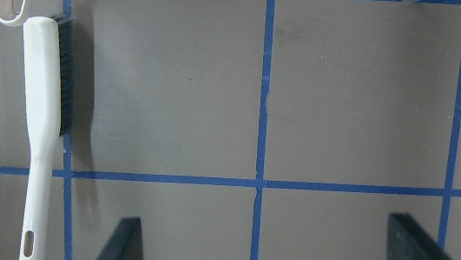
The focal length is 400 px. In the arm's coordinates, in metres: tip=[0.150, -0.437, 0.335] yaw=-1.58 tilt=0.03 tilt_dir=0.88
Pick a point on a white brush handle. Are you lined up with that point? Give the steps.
White brush handle: pixel (42, 80)
Where the gripper would land: (250, 105)
Offset right in the picture ≈ -0.228 m
Offset up in the picture ≈ 0.038 m
Picture right, in the arm's axes = (cos(yaw), sin(yaw)) = (cos(-1.58), sin(-1.58)) = (-0.009, -1.000)
Picture up, in the arm's axes = (-sin(yaw), cos(yaw)) = (1.000, -0.009)
Move = offset right × picture right + offset up × picture up = -0.228 × (-0.009, -1.000) + 0.038 × (1.000, -0.009) = (0.040, 0.228) m
New position = tip + move = (0.150, -0.437) + (0.040, 0.228) = (0.190, -0.209) m
Length of the move = √(0.040² + 0.228²) = 0.231 m
Lined up (within 0.02 m)? 0.231 ≥ 0.02, so no
